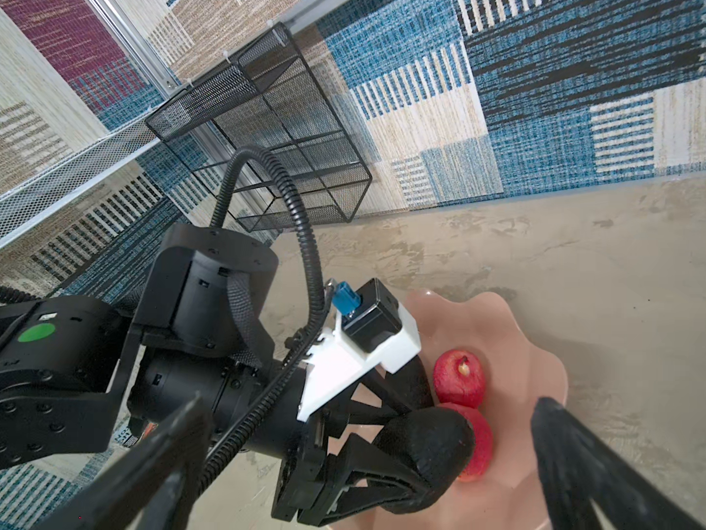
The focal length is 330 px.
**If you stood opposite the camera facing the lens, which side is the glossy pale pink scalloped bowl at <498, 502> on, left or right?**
Left.

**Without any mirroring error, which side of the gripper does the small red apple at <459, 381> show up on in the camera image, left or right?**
Right.

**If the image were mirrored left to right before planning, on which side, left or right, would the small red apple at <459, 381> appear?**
Left.

